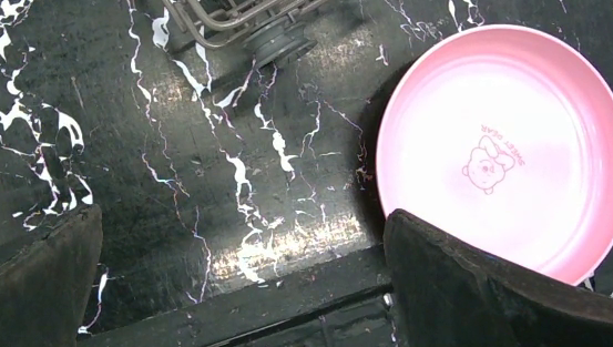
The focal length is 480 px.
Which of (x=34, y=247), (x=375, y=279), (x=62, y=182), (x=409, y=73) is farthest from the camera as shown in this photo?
(x=375, y=279)

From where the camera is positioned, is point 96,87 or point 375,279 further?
point 375,279

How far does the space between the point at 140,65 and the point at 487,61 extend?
0.251m

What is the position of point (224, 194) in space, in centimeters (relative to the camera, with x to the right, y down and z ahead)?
(-5.7, 1.4, 32.7)

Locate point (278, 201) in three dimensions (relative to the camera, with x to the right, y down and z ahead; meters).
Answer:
(-0.020, 0.019, 0.337)

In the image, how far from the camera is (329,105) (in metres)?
0.348

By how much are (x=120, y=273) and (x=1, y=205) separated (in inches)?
3.47

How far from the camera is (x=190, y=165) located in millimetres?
321

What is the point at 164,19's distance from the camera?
316 millimetres

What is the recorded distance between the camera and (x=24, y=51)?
292 mm

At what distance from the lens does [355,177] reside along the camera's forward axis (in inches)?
13.87

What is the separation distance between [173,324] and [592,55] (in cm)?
38.4

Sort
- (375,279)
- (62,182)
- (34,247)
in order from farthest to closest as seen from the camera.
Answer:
(375,279)
(62,182)
(34,247)

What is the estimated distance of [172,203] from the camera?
317mm

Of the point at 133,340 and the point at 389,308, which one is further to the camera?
the point at 389,308

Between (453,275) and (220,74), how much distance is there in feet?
0.838

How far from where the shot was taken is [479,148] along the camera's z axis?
0.371 meters

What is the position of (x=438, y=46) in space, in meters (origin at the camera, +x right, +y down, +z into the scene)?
(0.088, -0.086, 0.334)

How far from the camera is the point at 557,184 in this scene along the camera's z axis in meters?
0.384

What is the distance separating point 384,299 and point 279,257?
0.281 feet

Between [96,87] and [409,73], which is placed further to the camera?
[409,73]

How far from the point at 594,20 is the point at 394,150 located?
0.686ft

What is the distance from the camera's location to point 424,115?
358mm
